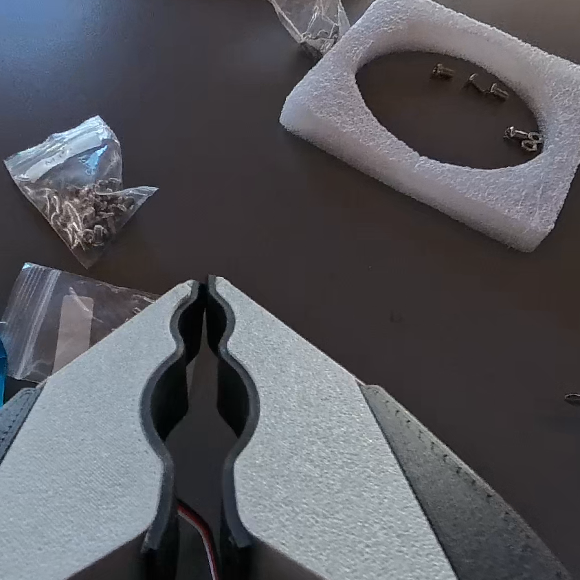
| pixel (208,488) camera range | 15.4 centimeters |
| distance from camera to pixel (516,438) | 19.0 centimeters |
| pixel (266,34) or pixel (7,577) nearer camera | pixel (7,577) |
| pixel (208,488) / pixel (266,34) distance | 22.4 centimeters |
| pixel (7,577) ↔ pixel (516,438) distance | 16.8 centimeters |
